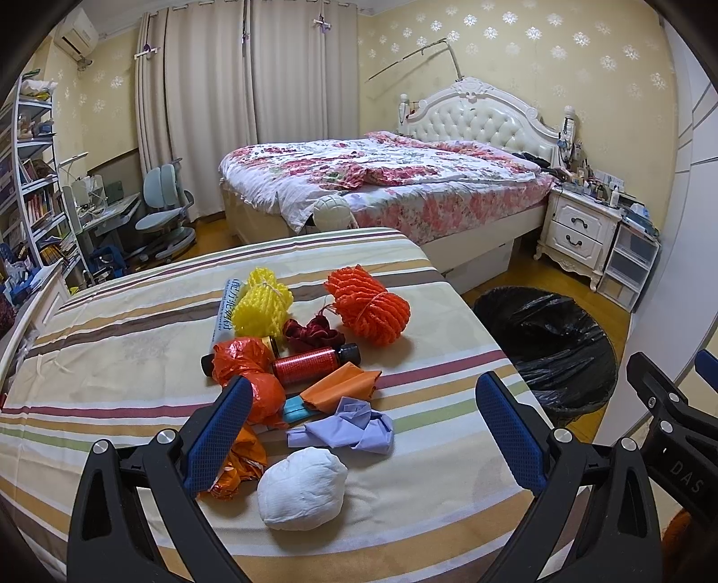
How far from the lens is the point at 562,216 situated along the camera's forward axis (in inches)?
54.41

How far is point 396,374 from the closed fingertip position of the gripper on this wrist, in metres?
0.10

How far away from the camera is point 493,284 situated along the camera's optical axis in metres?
1.43

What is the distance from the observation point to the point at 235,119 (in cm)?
206.9

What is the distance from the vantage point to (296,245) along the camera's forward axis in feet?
1.41

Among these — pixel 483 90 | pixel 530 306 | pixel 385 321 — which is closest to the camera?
pixel 385 321

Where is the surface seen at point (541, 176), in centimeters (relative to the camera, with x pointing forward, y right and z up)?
(133.0, 112.3, 78.3)

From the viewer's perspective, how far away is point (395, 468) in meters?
0.16

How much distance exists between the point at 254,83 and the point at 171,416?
302.5 cm

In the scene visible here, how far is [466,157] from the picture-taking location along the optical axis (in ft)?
4.74

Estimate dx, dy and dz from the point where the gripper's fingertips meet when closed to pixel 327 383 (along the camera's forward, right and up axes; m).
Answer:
(0.069, -0.026, -0.026)

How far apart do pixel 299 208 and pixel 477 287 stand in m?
1.09

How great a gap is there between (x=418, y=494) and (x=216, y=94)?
3.05 m

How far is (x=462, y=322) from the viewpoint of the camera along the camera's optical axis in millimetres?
274

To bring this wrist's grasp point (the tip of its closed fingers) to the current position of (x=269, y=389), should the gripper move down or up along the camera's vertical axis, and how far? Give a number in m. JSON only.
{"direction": "down", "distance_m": 0.022}

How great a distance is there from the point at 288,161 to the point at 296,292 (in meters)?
1.17

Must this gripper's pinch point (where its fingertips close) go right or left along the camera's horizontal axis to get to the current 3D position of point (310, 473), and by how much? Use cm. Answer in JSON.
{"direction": "left", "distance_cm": 2.7}

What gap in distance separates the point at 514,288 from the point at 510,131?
6.773 ft

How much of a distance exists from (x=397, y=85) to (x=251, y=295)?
3.34 meters

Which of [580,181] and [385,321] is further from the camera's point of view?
[580,181]

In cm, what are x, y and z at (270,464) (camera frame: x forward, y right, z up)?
(15.5, -6.3, -11.0)

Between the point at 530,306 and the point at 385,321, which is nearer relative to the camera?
the point at 385,321

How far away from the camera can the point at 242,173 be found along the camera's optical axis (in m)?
1.18

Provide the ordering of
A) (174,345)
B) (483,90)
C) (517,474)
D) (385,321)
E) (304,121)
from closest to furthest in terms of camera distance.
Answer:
(517,474), (385,321), (174,345), (483,90), (304,121)

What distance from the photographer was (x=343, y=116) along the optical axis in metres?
2.70

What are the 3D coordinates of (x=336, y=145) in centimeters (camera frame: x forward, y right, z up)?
(195.3, -21.0, 125.4)

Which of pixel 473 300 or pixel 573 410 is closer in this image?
pixel 573 410
